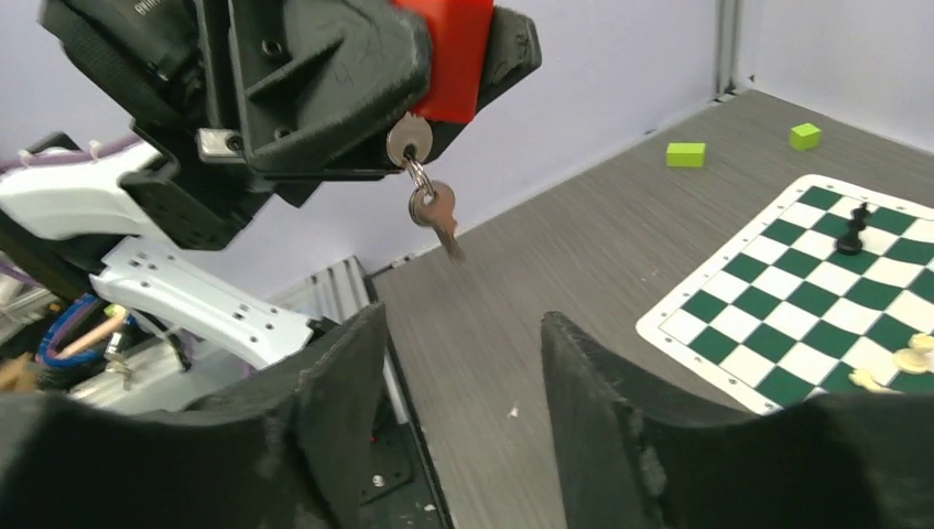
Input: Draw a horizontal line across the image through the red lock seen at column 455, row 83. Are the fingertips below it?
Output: Yes.
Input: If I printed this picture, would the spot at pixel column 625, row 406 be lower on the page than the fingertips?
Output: Yes.
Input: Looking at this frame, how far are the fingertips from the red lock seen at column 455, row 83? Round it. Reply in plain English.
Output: Around 3 inches to the red lock seen at column 455, row 83.
